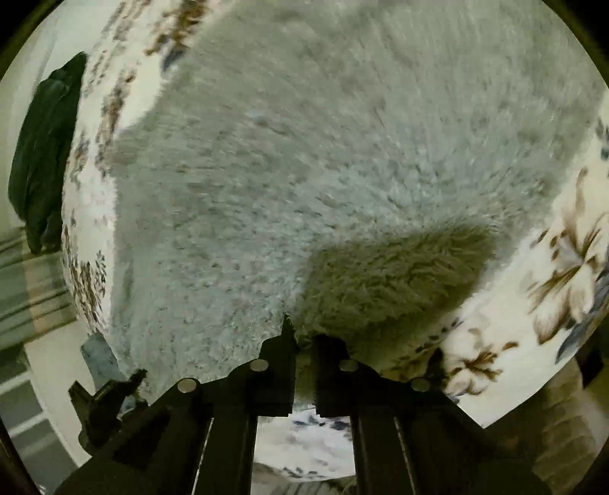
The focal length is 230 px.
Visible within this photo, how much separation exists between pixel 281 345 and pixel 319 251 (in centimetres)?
4.4

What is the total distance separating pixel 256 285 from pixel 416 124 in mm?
105

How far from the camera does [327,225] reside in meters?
0.097

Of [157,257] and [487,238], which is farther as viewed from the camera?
[157,257]

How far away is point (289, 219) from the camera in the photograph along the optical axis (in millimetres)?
104

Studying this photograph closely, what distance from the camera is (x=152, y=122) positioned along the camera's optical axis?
0.134 meters

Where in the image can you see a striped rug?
(31, 289)

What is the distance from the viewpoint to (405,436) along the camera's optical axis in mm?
52

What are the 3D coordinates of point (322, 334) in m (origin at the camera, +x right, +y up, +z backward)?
(0.009, -0.035, -0.103)

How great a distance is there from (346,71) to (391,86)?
0.020 m

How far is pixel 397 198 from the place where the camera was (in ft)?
0.274

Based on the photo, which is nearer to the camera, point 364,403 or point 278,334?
point 364,403

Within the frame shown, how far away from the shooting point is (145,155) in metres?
0.144

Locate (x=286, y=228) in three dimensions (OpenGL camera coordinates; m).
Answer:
(-0.007, 0.013, -0.105)

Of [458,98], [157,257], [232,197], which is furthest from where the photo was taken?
[157,257]

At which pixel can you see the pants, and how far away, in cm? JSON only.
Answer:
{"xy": [305, 171], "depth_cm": 9.5}

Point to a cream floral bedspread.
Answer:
[563, 244]

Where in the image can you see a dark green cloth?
[41,153]

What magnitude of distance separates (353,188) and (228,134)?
0.071m

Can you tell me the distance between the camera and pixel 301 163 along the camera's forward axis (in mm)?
95

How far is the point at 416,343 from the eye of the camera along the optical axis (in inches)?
3.44
